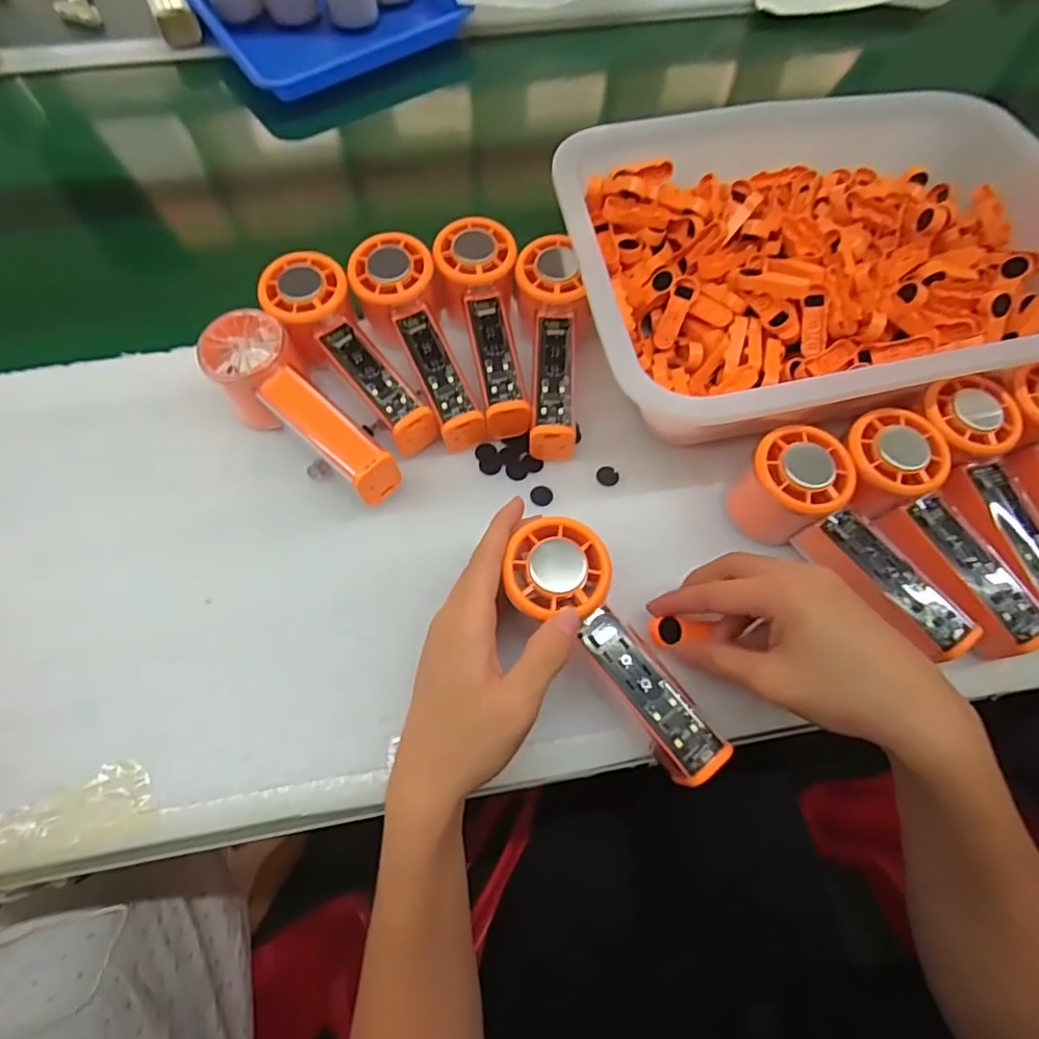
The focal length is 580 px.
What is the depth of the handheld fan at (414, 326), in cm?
40.5
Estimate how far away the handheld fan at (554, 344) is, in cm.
39.9
